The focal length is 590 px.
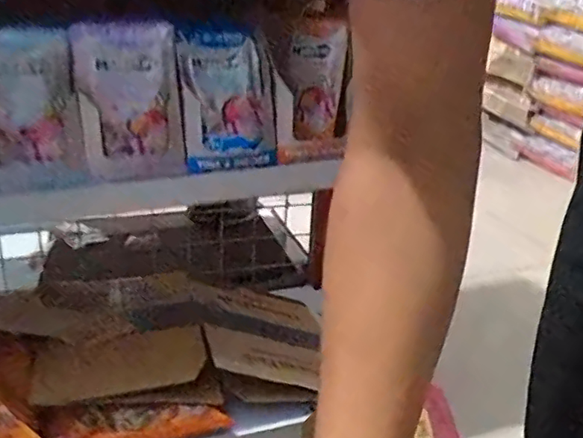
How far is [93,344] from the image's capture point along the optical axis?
2.223 feet

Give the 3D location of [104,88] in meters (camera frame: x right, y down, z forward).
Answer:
(-0.163, -0.113, 0.516)

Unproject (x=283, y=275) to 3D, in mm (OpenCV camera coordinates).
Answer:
(-13, 92, 969)

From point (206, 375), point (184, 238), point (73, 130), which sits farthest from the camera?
point (184, 238)

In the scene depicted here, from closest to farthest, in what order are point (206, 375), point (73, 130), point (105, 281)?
point (73, 130) → point (206, 375) → point (105, 281)

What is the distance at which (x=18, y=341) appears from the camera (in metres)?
0.635

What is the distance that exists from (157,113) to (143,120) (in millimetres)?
14

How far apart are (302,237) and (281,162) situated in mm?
431

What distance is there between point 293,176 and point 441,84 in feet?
1.038

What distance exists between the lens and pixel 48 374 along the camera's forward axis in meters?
0.625

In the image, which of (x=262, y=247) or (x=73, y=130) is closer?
(x=73, y=130)

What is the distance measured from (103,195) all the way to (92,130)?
0.189 ft

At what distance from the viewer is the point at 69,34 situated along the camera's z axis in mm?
520

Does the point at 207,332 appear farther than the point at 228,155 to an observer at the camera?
Yes

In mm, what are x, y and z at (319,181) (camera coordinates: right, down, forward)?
(29, -39, 618)

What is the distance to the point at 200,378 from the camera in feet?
2.146

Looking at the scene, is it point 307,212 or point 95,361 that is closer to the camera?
point 95,361

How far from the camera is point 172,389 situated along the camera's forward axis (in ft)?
2.122

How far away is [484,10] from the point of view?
0.280 m

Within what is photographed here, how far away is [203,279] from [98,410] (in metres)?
0.271

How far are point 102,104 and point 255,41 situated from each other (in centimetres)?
17.6

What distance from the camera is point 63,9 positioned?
20.08 inches

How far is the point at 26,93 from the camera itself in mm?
516
